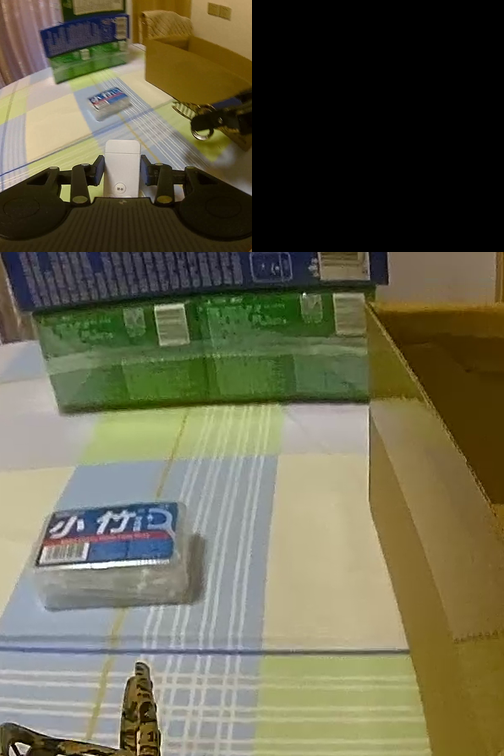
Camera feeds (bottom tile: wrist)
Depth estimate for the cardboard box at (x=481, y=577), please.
17.6 centimetres

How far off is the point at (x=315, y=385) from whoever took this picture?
48.4 centimetres

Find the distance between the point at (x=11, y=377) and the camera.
60.2 centimetres

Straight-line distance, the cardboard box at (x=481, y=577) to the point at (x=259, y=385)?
33.5 centimetres

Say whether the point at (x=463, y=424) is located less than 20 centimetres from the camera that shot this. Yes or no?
no

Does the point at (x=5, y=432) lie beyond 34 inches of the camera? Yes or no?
no

